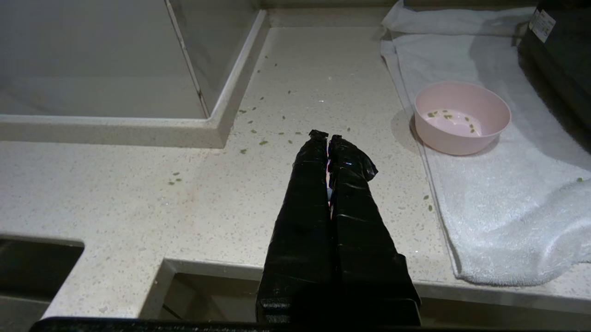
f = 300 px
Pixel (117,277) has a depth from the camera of 0.32 m.
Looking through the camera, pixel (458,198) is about 0.36 m away.
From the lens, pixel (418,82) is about 0.52 m away.
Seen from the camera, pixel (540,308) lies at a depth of 0.31 m.
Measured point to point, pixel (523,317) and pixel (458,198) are 0.14 m apart.
